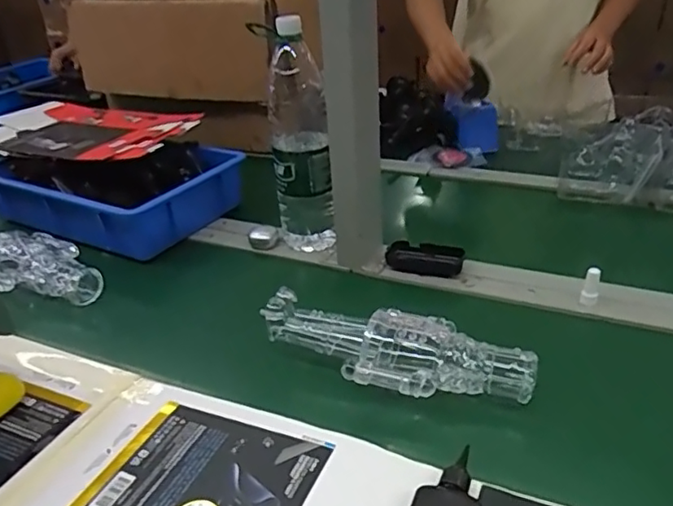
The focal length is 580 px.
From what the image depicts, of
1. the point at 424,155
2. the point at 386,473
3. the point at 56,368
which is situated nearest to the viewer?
the point at 386,473

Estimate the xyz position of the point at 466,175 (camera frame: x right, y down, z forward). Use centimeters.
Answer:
(25.6, -15.0, 113.9)

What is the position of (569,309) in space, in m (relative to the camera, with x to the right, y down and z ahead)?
(0.301, 0.073, 0.738)

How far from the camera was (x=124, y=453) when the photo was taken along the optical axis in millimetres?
561

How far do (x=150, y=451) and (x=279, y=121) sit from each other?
0.497 meters

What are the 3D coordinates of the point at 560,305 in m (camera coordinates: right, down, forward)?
(0.293, 0.069, 0.748)

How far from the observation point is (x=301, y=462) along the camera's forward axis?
0.527 meters

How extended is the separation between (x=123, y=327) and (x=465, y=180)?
2.233 feet

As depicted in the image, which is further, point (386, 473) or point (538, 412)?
point (538, 412)

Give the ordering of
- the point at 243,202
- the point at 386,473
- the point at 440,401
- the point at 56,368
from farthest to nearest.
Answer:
the point at 243,202 > the point at 56,368 > the point at 440,401 > the point at 386,473

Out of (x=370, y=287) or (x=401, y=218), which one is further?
(x=401, y=218)

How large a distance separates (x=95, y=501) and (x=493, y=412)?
0.398 metres

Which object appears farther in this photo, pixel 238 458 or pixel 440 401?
pixel 440 401

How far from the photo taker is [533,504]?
1.567 feet

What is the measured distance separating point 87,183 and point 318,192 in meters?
0.388

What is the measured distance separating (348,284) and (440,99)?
1.802ft

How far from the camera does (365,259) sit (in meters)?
0.867

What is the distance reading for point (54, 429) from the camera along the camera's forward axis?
0.591m

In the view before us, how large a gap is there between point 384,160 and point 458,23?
51.6 centimetres

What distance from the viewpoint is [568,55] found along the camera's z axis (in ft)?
4.048

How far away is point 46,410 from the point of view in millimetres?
620

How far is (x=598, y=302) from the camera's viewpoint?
72.9 centimetres

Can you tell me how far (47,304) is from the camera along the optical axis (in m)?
0.835
